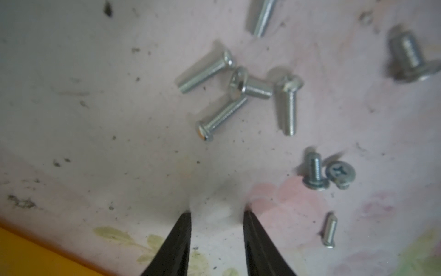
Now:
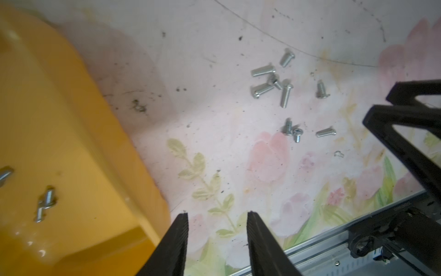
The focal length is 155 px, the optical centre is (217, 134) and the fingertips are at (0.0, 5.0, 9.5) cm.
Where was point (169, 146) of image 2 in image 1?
[103, 235]
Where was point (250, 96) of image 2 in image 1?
[197, 136]
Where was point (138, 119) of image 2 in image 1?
[34, 216]
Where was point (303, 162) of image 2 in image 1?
[365, 209]
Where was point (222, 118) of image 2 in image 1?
[163, 184]
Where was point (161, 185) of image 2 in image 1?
[123, 273]
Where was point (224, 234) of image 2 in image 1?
out of view
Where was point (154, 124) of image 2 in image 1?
[60, 217]
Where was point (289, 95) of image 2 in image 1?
[298, 103]
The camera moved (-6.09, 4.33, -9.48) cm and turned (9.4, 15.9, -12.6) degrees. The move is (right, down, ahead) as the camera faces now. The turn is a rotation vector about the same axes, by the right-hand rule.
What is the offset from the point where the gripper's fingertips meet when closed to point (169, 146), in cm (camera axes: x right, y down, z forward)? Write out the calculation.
Match in image 1: (103, 235)
Lens distortion: small
Without the rotation = (103, 235) rotated by (-9.4, -15.9, 12.6) degrees = (-51, 275)
Shift in x = -51 - 169 = -220 px
Pixels from centre = -51 - 217 = -268 px
Depth = (focal length * move right - pixels from centre * move ahead) / shift = (155 * (-6.09) - (-268) * (-9.48)) / (-220) = (-943.95 - 2540.64) / (-220) = -3484.59 / (-220) = 15.8 cm
Right of the camera = (x - centre x) * depth / focal length = (169 - 217) * 15.8 / 155 = -4.9 cm
Down from the camera = (y - centre y) * depth / focal length = (146 - 134) * 15.8 / 155 = 1.2 cm
From the fingertips = (right, down, depth) - fingertips = (-4.9, 1.2, 15.8) - (0.0, 5.0, 9.5) = (-4.9, -3.8, 6.3) cm
Is that point where the fingertips would close? no
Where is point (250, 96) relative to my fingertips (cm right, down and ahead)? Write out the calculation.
Match in image 1: (197, 136)
Lens distortion: small
Without the rotation = (197, 136) rotated by (-9.4, -15.9, 12.6) degrees = (147, 153)
Shift in x = 147 - 250 = -103 px
Pixels from centre = 147 - 217 = -70 px
Depth = (focal length * move right - pixels from centre * move ahead) / shift = (155 * (-6.09) - (-70) * (-9.48)) / (-103) = (-943.95 - 663.6) / (-103) = -1607.55 / (-103) = 15.6 cm
Right of the camera: about 3.2 cm
Down from the camera: about -3.6 cm
From the fingertips = (right, down, depth) - fingertips = (3.2, -3.6, 15.6) - (0.0, 5.0, 9.5) = (3.2, -8.6, 6.1) cm
Is that point where the fingertips would close? no
